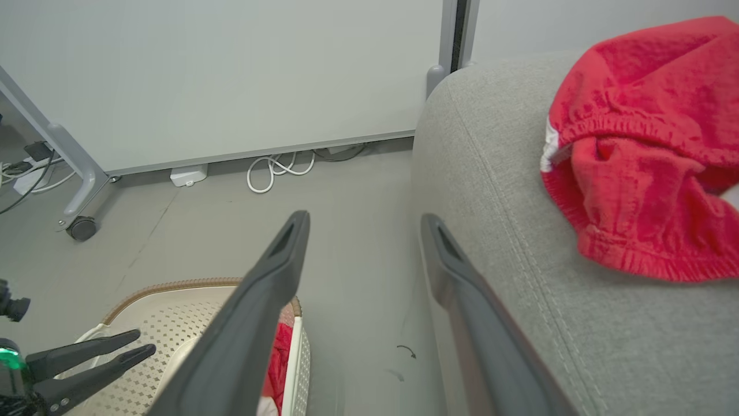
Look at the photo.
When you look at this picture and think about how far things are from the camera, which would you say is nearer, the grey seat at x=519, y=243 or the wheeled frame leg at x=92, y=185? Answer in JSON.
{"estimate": "grey seat"}
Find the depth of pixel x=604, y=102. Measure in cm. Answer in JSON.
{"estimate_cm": 17.1}
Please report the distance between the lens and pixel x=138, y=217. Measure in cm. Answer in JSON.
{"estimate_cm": 73.9}
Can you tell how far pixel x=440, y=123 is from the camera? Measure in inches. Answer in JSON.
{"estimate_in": 13.2}
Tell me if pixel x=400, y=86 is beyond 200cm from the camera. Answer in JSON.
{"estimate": false}
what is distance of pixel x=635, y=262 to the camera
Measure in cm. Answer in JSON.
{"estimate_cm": 13.1}
